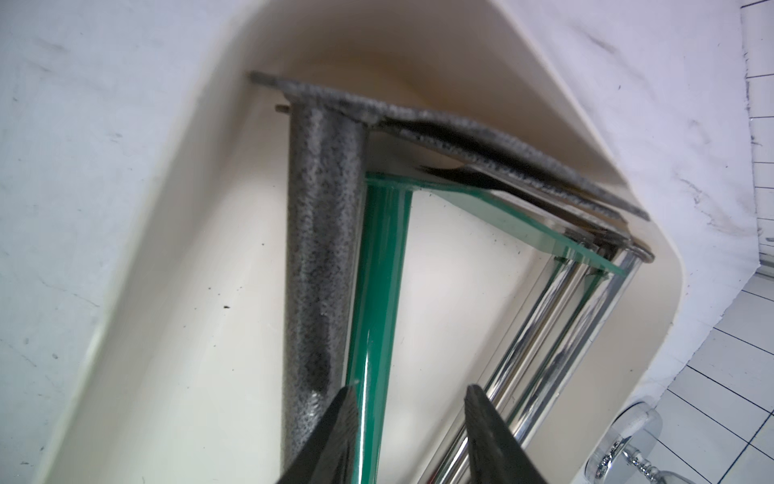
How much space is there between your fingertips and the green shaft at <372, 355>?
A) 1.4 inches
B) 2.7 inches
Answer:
A) 1.4 inches
